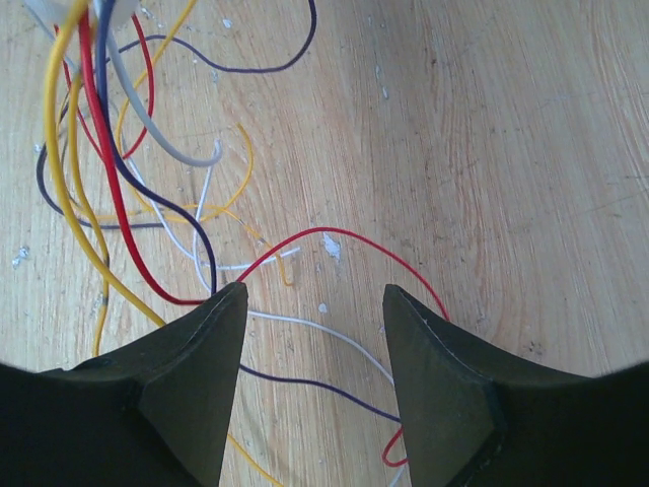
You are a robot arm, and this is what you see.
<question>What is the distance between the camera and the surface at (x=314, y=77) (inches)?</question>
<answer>9.9 in.</answer>
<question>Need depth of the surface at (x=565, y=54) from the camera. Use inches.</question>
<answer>10.7 in.</answer>
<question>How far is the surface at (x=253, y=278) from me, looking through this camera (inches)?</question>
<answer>8.8 in.</answer>
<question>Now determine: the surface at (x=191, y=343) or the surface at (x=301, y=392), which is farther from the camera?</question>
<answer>The surface at (x=301, y=392).</answer>
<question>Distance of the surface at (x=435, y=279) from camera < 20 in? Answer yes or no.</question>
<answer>Yes.</answer>
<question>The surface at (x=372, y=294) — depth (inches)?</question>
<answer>8.9 in.</answer>
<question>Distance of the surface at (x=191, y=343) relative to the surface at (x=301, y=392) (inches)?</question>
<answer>5.5 in.</answer>
